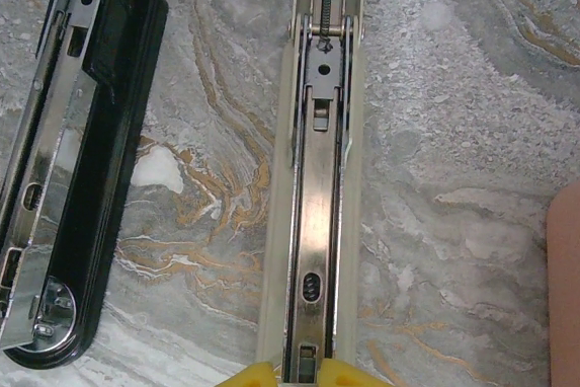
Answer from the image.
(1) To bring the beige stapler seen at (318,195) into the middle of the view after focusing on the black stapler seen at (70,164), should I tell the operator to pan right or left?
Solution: Right
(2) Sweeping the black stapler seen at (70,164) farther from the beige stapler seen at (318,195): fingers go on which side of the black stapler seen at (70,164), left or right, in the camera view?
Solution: Right
